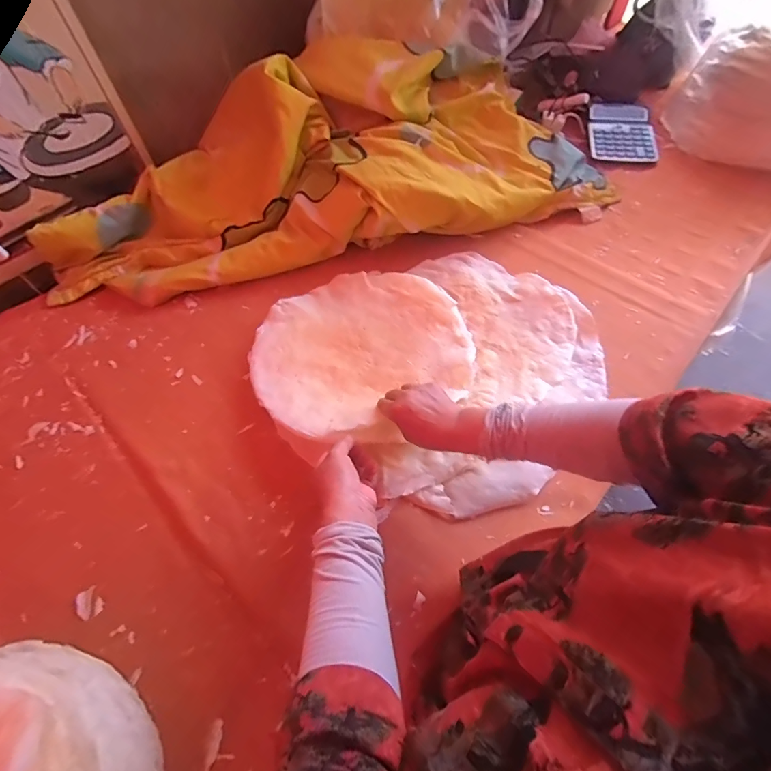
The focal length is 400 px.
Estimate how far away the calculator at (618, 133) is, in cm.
98.3
